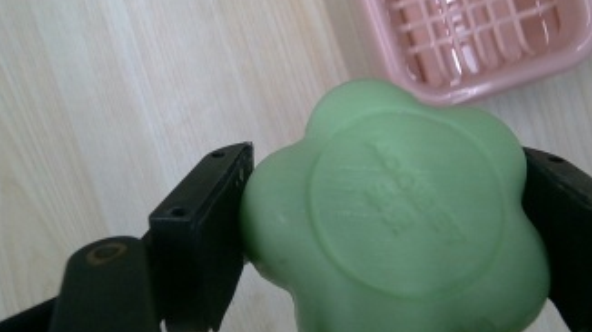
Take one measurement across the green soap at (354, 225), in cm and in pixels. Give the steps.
Actual size ~ 5.3 cm
Endpoints: (245, 247), (520, 194)
Apparent size = sqrt((520 - 245)**2 + (247 - 194)**2) = 280 px
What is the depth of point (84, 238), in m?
0.18
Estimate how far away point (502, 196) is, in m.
0.07
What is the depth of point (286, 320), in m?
0.18
